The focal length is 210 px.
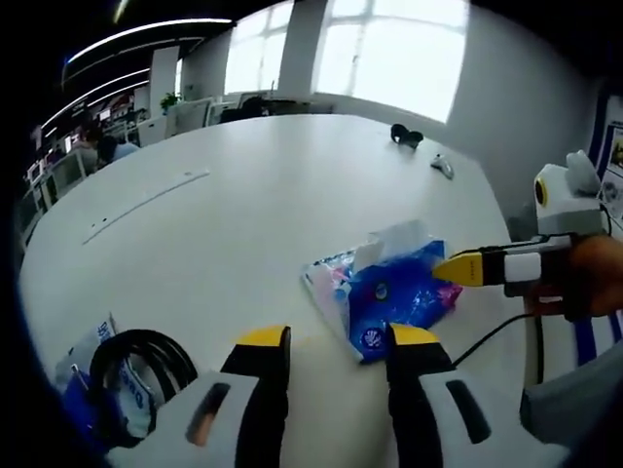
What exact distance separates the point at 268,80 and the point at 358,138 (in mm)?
3042

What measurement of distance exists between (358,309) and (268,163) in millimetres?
357

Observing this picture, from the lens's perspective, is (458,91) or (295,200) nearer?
(295,200)

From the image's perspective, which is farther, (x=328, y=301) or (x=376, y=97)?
(x=376, y=97)

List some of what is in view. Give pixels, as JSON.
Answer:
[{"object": "blue-white packet", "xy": [136, 415]}]

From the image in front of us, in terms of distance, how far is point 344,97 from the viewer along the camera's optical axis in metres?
2.05

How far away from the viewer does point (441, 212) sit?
34.3 centimetres

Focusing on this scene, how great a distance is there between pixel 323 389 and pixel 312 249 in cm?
14.1

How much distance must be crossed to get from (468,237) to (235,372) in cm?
36.0

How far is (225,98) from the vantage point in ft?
9.82

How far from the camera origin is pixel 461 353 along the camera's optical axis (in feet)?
0.46

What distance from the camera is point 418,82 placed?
5.056ft

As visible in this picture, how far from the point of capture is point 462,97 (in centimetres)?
134.5

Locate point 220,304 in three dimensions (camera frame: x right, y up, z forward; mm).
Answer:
(-93, -54, 151)

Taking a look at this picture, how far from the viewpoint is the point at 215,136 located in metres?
0.57

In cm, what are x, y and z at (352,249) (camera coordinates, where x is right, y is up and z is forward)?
(2.4, -0.9, 22.3)

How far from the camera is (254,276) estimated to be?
0.18m

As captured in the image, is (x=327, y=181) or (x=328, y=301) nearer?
(x=328, y=301)
